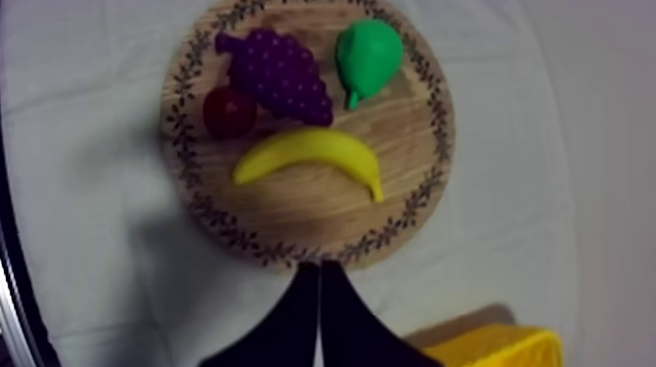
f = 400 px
proximity winner point (116,231) vs point (501,31): point (116,231)
farther item, point (86,96) vs point (620,302): point (620,302)
Euclidean point (86,96)–point (7,172): 10.8 centimetres
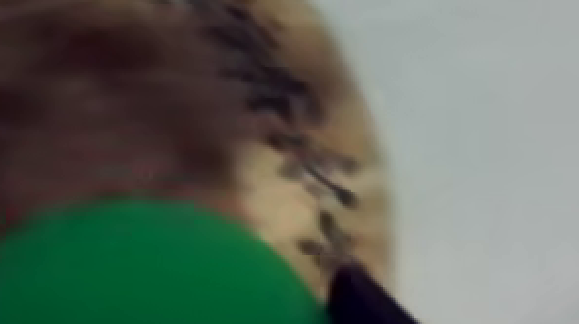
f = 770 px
proximity winner point (289,18) vs point (578,150): point (289,18)
farther item, point (295,22) vs point (448,238): point (448,238)
Euclidean point (289,18)–point (578,150): 14.8 centimetres
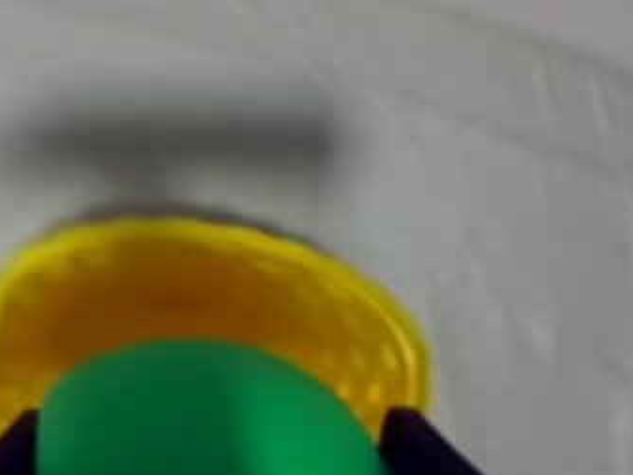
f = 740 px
proximity winner point (620,248) vs point (90,157): point (90,157)
Euclidean point (389,147)–point (90,157): 16.0 centimetres
